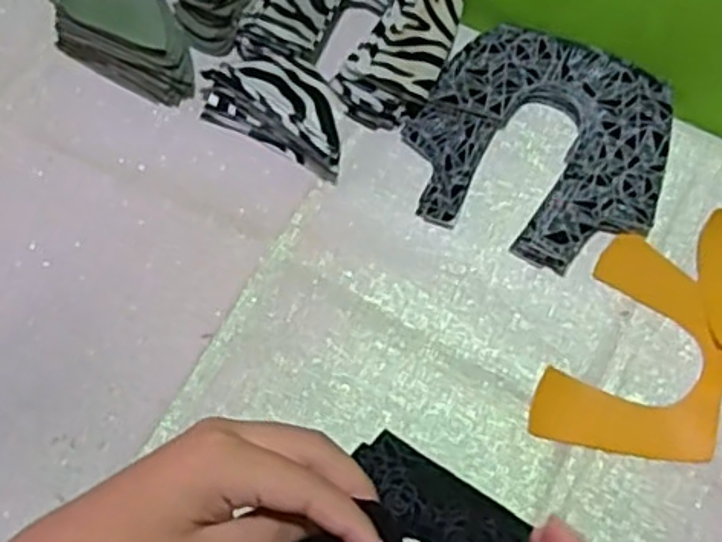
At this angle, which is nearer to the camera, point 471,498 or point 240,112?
point 471,498

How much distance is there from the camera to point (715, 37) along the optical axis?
0.676 m

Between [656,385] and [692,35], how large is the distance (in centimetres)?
27.1

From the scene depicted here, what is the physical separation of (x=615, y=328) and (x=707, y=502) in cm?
13.6

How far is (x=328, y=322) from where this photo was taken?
0.646 meters

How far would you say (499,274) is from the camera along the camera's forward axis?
2.190 feet

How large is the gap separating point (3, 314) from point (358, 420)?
283 mm

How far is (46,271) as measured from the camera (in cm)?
66.5

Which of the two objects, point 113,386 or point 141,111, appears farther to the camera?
point 141,111

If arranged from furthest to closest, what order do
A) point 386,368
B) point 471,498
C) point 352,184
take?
point 352,184 → point 386,368 → point 471,498

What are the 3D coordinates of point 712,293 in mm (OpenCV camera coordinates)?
(264, 17, 669)

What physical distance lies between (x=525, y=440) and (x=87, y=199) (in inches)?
15.19

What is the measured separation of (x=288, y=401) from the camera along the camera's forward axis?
2.019 feet

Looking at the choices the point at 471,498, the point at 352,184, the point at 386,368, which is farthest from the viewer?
the point at 352,184

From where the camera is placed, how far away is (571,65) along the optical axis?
0.715 metres

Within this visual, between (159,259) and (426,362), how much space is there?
0.715 feet

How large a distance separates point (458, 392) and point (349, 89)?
10.26 inches

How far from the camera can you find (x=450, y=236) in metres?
0.679

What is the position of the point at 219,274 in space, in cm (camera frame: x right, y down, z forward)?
(-10.8, 0.3, 65.8)

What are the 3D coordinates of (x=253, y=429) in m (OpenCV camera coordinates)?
(-0.041, 0.060, 0.328)

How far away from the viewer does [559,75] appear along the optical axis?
2.346 feet

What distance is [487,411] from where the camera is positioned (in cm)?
61.9

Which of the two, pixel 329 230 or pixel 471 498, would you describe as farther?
pixel 329 230
